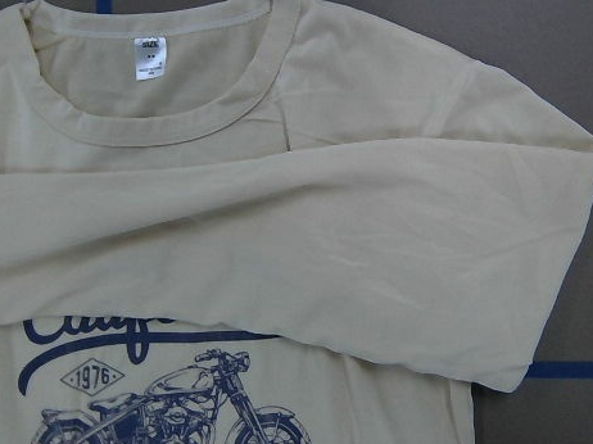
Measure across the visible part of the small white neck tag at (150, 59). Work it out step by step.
Real span ≈ 2.6 cm
Edges: (150, 37), (150, 78)
Apparent span = 78 - 37 = 41 px
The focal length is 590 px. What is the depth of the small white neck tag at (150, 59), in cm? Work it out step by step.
Distance from the camera = focal length × real span / apparent span = 590 × 2.6 / 41 = 37.4 cm
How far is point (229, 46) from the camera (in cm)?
36.8
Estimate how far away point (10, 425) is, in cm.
35.8
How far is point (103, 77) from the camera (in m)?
0.373
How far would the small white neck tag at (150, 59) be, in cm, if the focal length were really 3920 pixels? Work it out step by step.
Distance from the camera = focal length × real span / apparent span = 3920 × 2.6 / 41 = 248.6 cm
